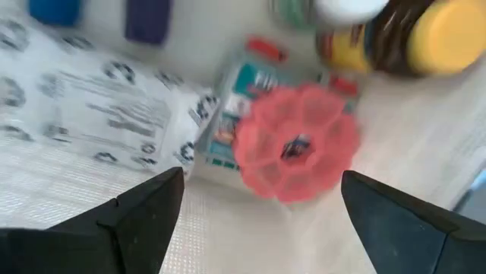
Q: Determine if the end effector, advanced 80mm along its pointing direction, would still be short of the red disc at pixel [297, 144].
A: Yes.
Q: Is the red disc at pixel [297, 144] left or right of the robot hand?
A: Right.
